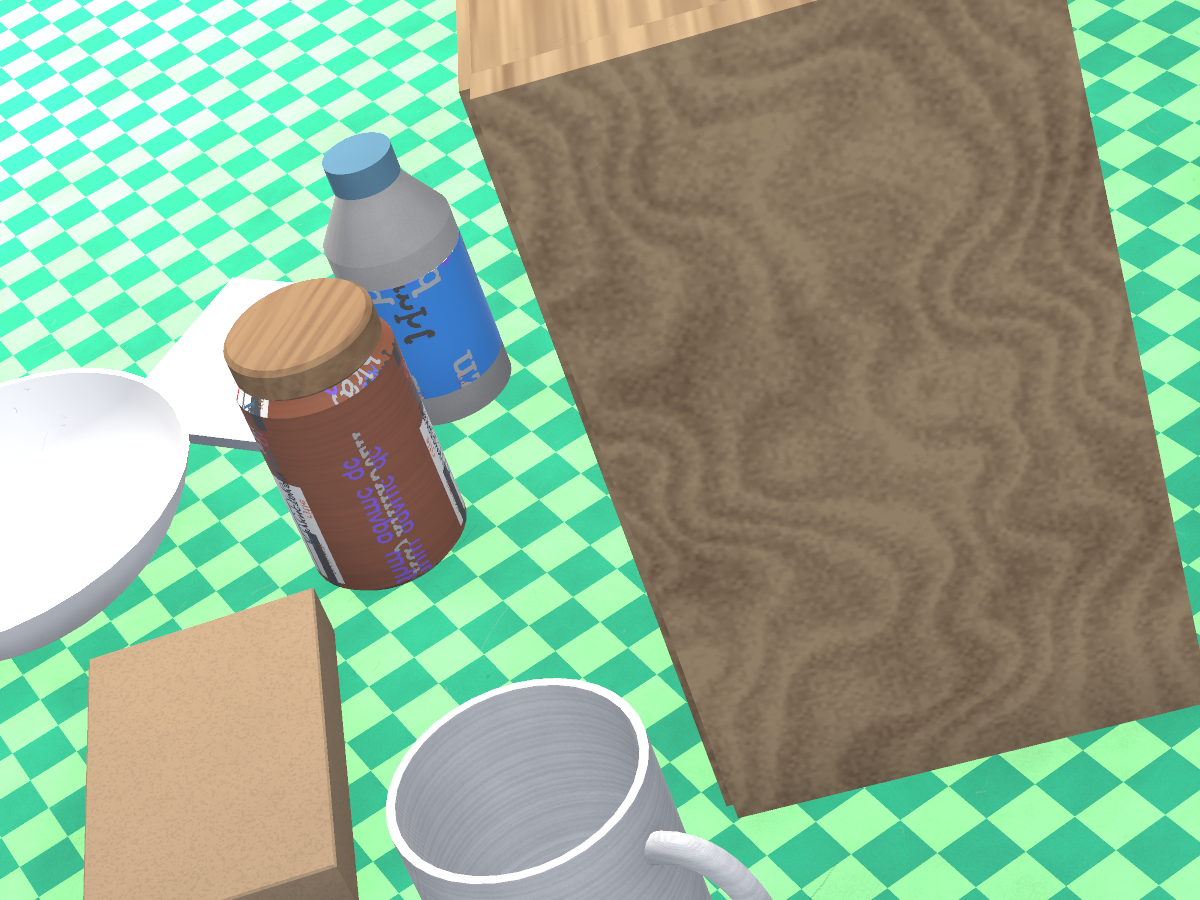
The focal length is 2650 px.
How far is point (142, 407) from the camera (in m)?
1.163
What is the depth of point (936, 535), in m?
0.850
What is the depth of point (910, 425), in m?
0.822
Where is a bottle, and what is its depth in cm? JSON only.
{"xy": [414, 276], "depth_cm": 110.5}
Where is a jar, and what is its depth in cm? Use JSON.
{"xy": [345, 434], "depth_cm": 102.0}
